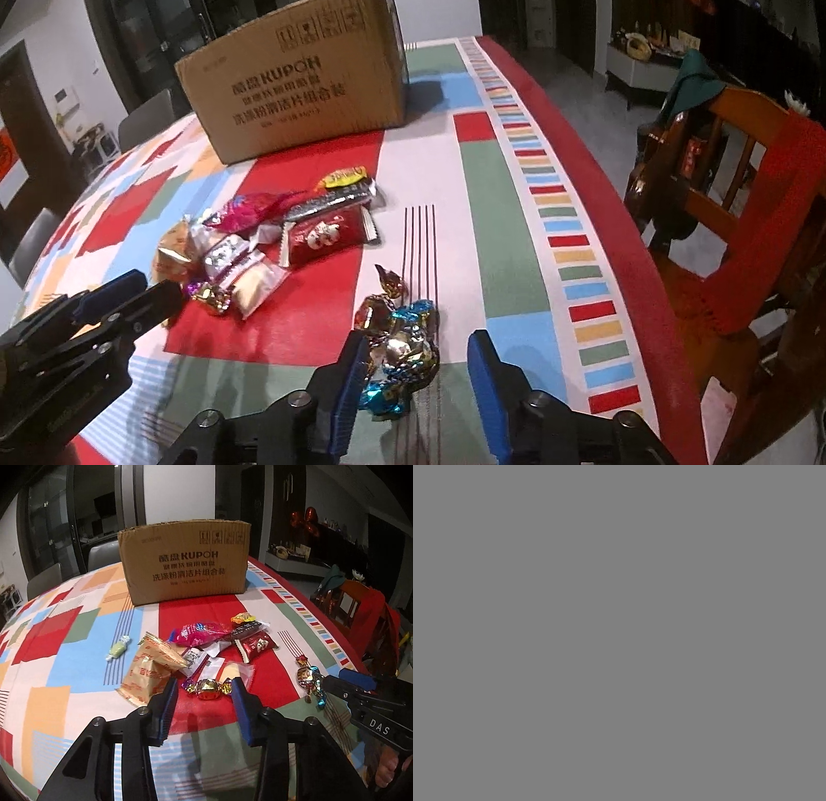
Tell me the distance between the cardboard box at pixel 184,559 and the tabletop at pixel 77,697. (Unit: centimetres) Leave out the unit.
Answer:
27.1
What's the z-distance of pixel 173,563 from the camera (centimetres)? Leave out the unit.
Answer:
24.6
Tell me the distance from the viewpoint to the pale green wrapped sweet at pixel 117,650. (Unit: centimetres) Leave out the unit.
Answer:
20.1
